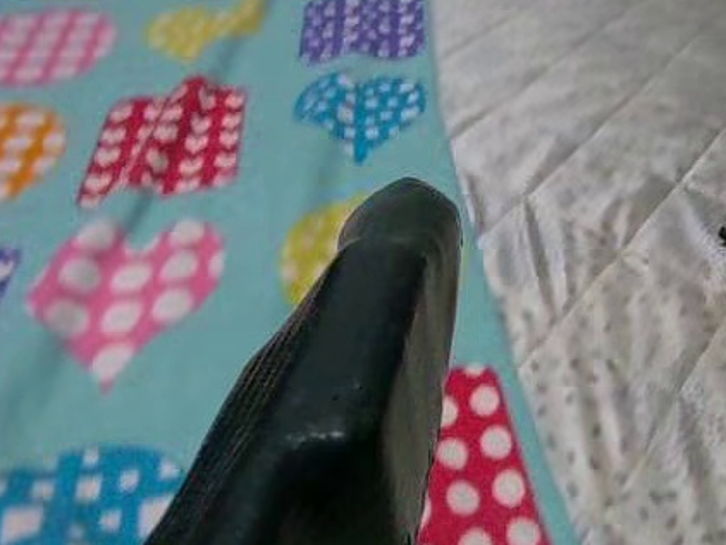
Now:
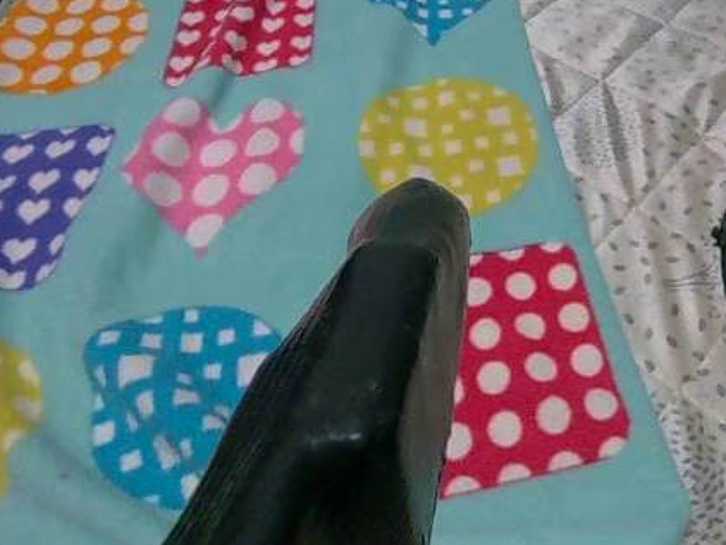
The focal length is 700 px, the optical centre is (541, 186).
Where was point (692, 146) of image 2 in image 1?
[611, 263]
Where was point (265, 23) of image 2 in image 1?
[189, 142]
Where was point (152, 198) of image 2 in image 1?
[55, 328]
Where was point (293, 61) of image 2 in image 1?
[216, 180]
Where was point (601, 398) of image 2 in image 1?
[523, 528]
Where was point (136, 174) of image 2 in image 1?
[40, 302]
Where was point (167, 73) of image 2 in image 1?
[82, 193]
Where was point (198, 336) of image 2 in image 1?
[97, 481]
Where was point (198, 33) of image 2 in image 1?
[118, 152]
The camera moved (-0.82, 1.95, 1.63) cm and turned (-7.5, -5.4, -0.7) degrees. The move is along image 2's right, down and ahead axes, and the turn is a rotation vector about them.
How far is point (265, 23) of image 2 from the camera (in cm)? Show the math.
Same point in image 1: (189, 142)
Lens distortion: small
Corrected for the turn = (189, 142) rotated by (7.5, 5.4, 0.7) degrees = (264, 49)
Parallax in y = 49 - 23 = 26 px
Pixels from centre = 49 - 186 = -137 px
Depth = (focal length * move down - pixels from centre * move ahead) / parallax = (700 * 1.95 - (-137) * 1.63) / 26 = (1365 - (-223.31)) / 26 = 1588.31 / 26 = 61.1 cm
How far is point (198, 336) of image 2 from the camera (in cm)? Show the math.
Same point in image 1: (97, 481)
Lens distortion: small
Corrected for the turn = (97, 481) rotated by (7.5, 5.4, 0.7) degrees = (198, 362)
Parallax in y = 362 - 336 = 26 px
Pixels from centre = 362 - 186 = 176 px
Depth = (focal length * move down - pixels from centre * move ahead) / parallax = (700 * 1.95 - 176 * 1.63) / 26 = (1365 - 286.88) / 26 = 1078.12 / 26 = 41.5 cm
